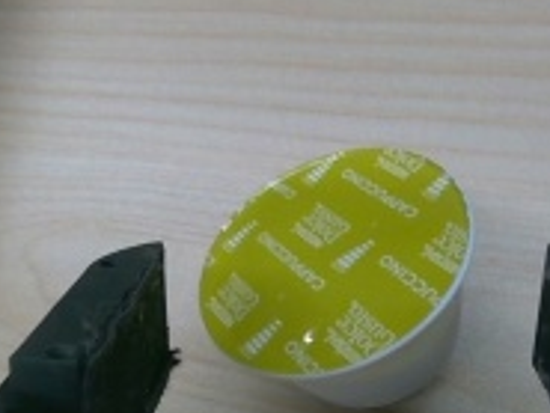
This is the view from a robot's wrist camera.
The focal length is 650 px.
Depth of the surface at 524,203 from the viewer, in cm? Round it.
Approximately 15 centimetres.

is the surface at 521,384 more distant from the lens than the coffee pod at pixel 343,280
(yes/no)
Yes.

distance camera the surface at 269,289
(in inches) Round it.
Approximately 4 inches.

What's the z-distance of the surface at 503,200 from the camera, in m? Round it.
Approximately 0.15 metres.

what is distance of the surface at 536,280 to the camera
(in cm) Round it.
Approximately 14 centimetres.

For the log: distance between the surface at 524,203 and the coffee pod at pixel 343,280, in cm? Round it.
Approximately 8 centimetres.

